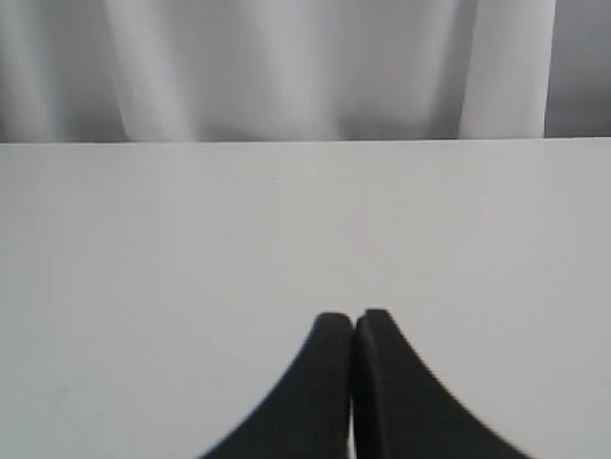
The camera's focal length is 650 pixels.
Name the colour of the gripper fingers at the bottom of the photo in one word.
Black
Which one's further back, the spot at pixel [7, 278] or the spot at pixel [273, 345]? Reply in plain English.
The spot at pixel [7, 278] is more distant.
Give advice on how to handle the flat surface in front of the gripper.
Approach it slowly from above so the fingertips don't knock or scrape it.
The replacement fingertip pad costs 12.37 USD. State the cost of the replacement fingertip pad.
The replacement fingertip pad costs 12.37 USD.
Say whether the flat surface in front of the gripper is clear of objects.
Yes, it's clear.
